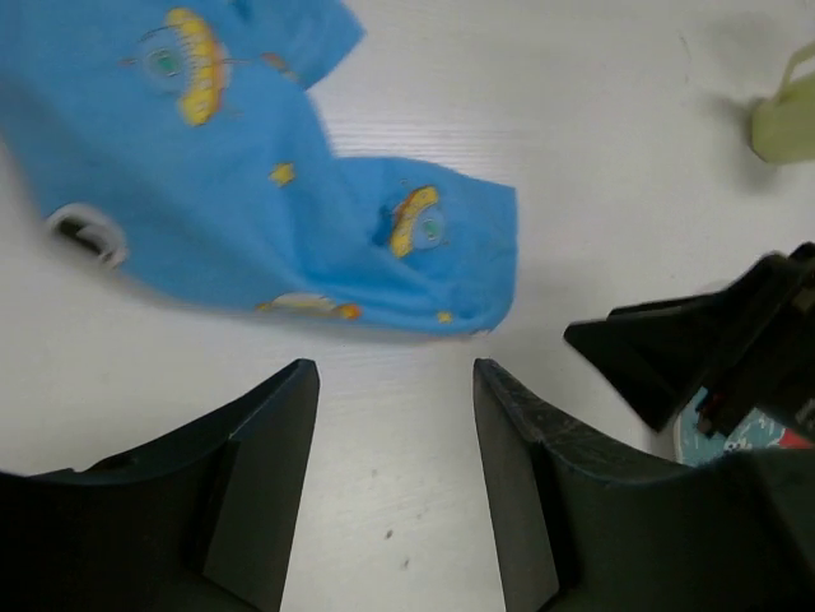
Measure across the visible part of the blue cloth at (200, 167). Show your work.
Real size ≈ 23.2 cm
Opposite edges: (22, 167), (438, 167)
Size in the image = 438 − 22 = 416 px
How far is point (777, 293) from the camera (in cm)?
20.7
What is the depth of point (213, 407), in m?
0.302
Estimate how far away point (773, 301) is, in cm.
20.8
